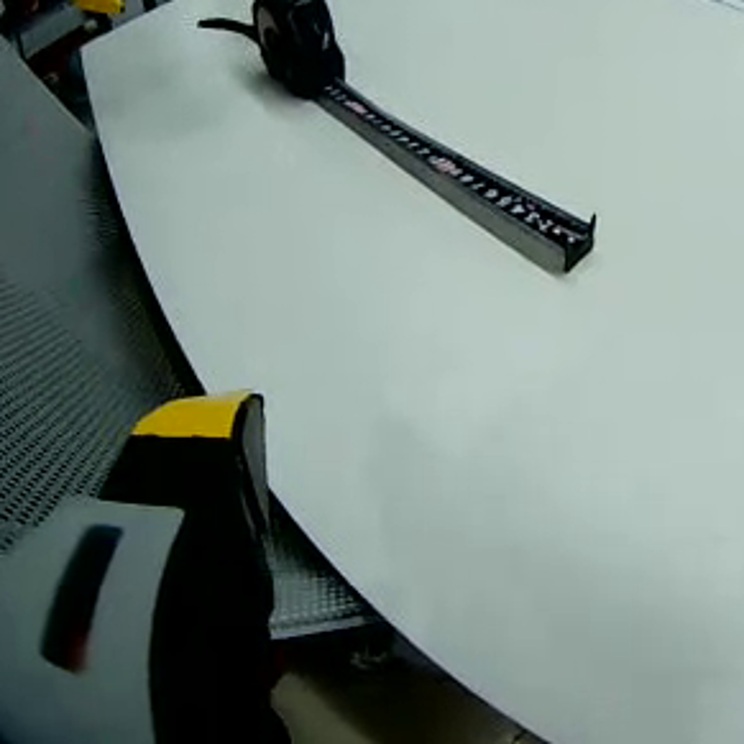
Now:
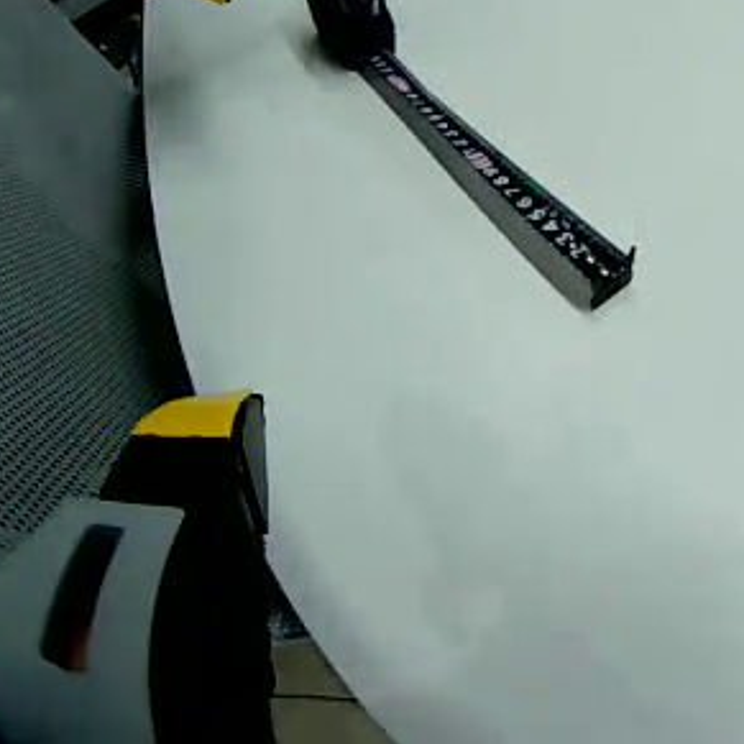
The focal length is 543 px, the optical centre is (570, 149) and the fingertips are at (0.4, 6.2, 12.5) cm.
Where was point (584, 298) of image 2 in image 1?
[557, 264]
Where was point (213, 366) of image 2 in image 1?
[221, 368]
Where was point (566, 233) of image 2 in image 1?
[532, 213]
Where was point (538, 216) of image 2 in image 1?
[505, 202]
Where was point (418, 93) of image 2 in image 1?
[374, 114]
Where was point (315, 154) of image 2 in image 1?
[287, 174]
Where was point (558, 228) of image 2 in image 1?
[525, 210]
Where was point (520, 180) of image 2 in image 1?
[483, 176]
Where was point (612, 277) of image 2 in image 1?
[578, 243]
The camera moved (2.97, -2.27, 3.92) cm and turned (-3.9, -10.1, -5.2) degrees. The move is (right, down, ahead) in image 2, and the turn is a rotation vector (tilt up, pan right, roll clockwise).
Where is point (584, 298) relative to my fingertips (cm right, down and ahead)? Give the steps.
Match in image 1: (557, 264)
Lens distortion: small
With the camera's turn undone = (557, 264) rotated by (3.9, 10.1, 5.2) degrees = (644, 229)
Parallax in y = 229 - 298 = -69 px
Pixels from centre = 229 - 149 = 80 px
Depth = (focal length * move down - pixels from centre * move ahead) / parallax = (543 * (-2.27) - 80 * 3.92) / (-69) = (-1232.61 - 313.6) / (-69) = -1546.21 / (-69) = 22.4 cm
Right of the camera: about 0.6 cm
Down from the camera: about 6.3 cm
Offset = (right, down, depth) - fingertips = (0.6, 6.3, 22.4) - (0.4, 6.2, 12.5) = (0.2, 0.1, 9.9) cm
Between the fingers? no
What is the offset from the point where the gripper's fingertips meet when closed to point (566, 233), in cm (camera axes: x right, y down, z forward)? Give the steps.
Match in image 1: (532, 213)
Lens distortion: small
With the camera's turn undone = (532, 213) rotated by (3.9, 10.1, 5.2) degrees = (624, 176)
Parallax in x = 624 - 566 = 58 px
Pixels from centre = 624 - 570 = 54 px
Depth = (focal length * move right - pixels from centre * move ahead) / parallax = (543 * 2.97 - 54 * 3.92) / 58 = (1612.71 - 211.68) / 58 = 1401.03 / 58 = 24.2 cm
Right of the camera = (x - centre x) * depth / focal length = (566 - 570) * 24.2 / 543 = -0.2 cm
Down from the camera = (y - centre y) * depth / focal length = (233 - 149) * 24.2 / 543 = 3.7 cm
Offset = (right, down, depth) - fingertips = (-0.2, 3.7, 24.2) - (0.4, 6.2, 12.5) = (-0.6, -2.5, 11.7) cm
Between the fingers? no
